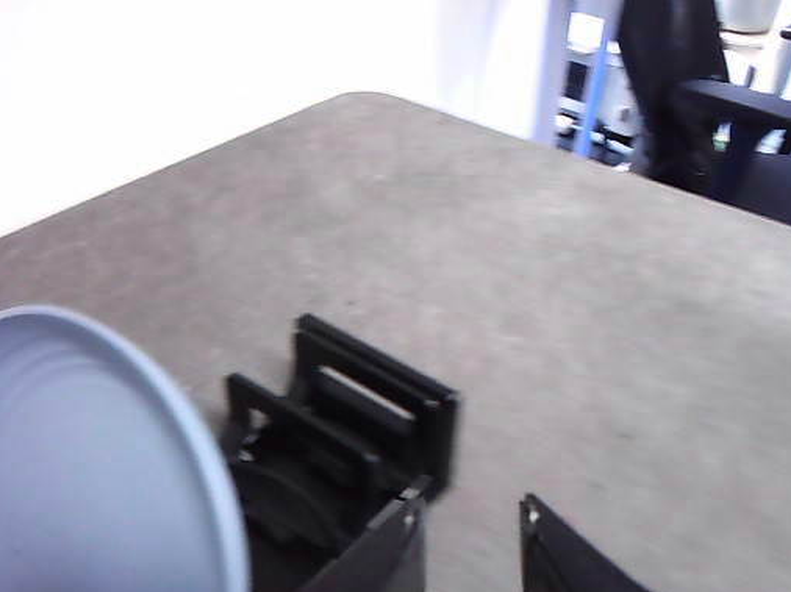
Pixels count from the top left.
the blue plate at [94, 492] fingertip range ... 8.7 inches
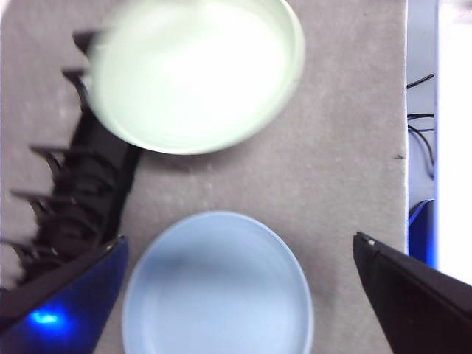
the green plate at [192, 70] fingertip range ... 11.4 inches
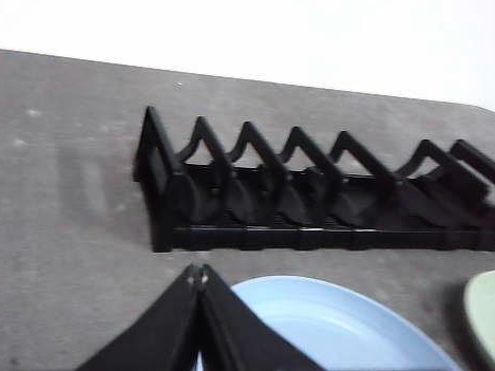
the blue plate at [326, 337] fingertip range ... 10.2 inches
